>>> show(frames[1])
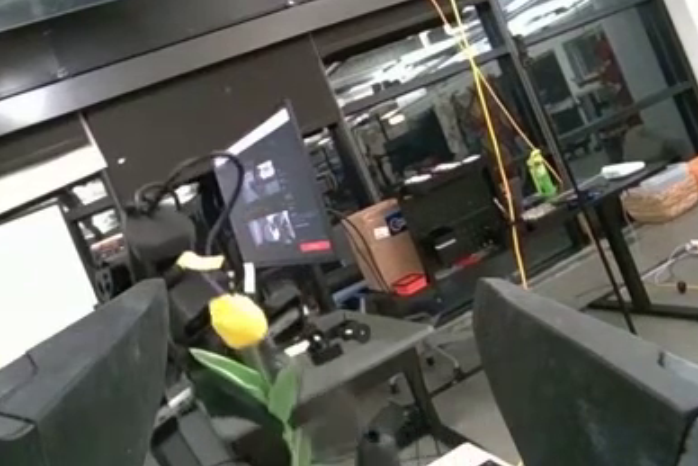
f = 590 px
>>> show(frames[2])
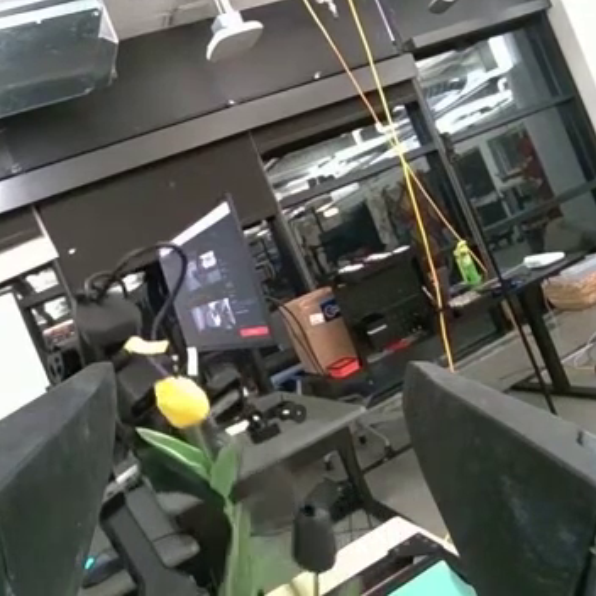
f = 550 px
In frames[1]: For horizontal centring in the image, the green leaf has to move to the right.
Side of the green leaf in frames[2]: left.
